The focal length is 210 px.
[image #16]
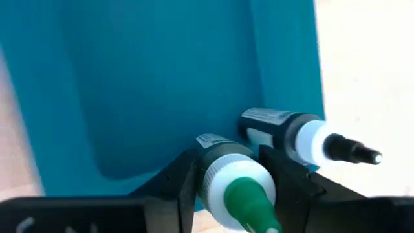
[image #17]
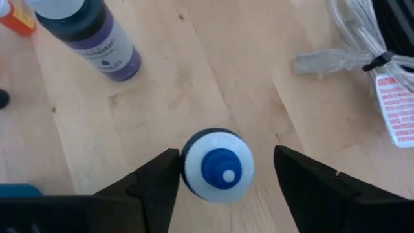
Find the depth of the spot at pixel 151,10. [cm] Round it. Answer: 20
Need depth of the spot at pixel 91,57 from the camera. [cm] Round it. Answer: 14
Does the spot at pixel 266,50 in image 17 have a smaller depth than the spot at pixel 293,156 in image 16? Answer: no
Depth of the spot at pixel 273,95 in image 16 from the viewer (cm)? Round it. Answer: 20
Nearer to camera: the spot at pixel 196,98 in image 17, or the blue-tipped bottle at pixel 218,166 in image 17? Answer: blue-tipped bottle at pixel 218,166 in image 17
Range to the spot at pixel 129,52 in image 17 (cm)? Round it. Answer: 16
